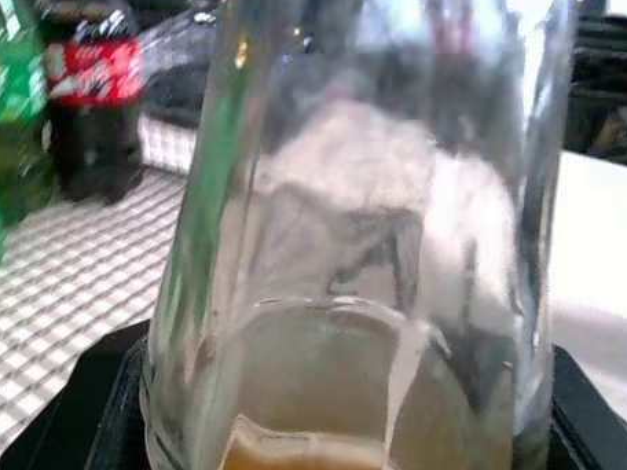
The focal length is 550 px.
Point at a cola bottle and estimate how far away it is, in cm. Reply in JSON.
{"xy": [87, 24], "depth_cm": 33.0}
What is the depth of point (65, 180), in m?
0.386
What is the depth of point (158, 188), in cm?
41.5
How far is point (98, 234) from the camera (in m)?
0.350
